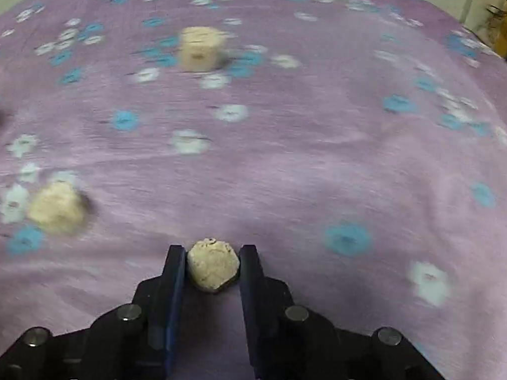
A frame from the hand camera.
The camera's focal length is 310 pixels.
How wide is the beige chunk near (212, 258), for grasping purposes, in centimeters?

That'd be about 2.0 cm.

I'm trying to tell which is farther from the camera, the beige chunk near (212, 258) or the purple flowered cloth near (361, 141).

Probably the purple flowered cloth.

